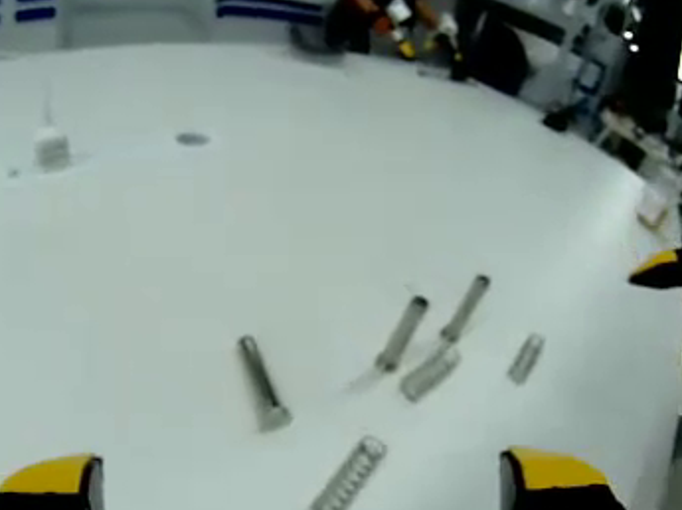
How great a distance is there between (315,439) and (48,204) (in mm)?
292

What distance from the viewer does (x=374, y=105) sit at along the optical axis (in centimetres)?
78.4

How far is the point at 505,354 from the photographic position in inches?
12.26

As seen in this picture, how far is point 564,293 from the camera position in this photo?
1.377ft

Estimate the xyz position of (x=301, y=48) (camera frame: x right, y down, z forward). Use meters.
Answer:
(-0.091, -0.530, 0.982)

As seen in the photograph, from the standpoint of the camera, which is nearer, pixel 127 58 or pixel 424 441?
pixel 424 441

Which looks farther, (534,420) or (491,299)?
(491,299)

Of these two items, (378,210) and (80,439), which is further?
(378,210)

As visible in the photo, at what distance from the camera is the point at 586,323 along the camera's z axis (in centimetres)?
38.6

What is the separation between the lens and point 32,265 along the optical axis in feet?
0.79

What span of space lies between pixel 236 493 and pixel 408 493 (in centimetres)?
9.2

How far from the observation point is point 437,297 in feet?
1.13

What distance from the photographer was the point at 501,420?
0.843ft

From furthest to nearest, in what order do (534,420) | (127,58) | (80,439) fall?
(127,58) → (534,420) → (80,439)

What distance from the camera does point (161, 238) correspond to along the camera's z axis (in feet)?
1.01

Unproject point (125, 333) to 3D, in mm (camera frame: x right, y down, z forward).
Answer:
(-130, 48, 229)

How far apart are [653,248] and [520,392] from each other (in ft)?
2.16

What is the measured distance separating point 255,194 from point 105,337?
21.3 cm

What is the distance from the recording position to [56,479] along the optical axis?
0.07 meters

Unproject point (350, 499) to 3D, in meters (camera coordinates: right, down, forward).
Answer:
(0.008, 0.124, 0.189)

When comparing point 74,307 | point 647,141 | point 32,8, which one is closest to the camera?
point 74,307

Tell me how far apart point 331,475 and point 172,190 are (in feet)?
0.94

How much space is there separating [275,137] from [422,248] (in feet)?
0.82
